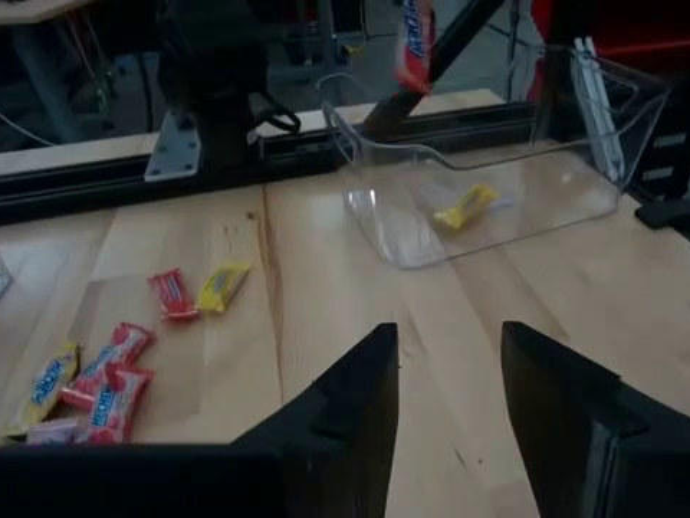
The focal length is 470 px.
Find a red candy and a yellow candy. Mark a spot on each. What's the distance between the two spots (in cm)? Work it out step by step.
Red candy: pixel (108, 430), depth ≈ 24.5 cm
Yellow candy: pixel (220, 287), depth ≈ 33.3 cm
Difference across the image ≈ 7.6 cm
Depth difference = 33.3 - 24.5 = 8.8 cm
Distance = sqrt(difference across the image^2 + depth difference^2) = sqrt(7.6^2 + 8.8^2) = 11.6 cm
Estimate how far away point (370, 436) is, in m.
0.069
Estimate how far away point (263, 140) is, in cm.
50.6
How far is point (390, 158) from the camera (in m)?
0.304
